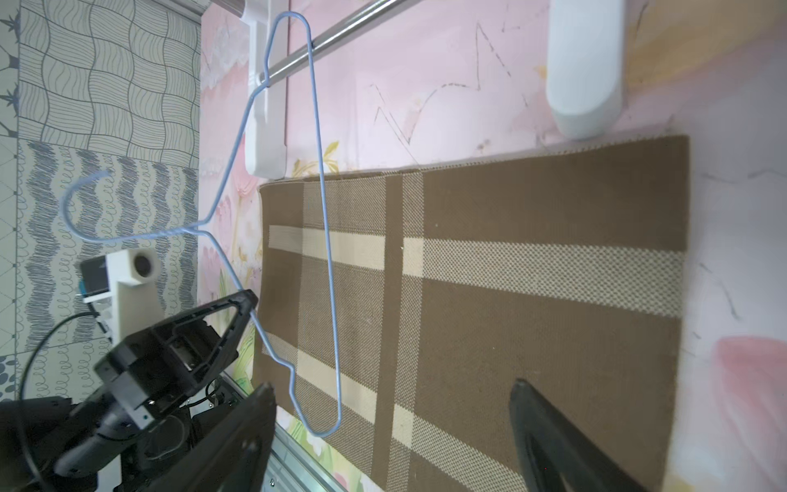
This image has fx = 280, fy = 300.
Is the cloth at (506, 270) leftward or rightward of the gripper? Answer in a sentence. With the gripper as reference, the cloth at (506, 270) sits to the right.
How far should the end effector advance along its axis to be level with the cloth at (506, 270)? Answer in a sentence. The remaining forward travel before the fingers are even with the cloth at (506, 270) is 4.1 inches.
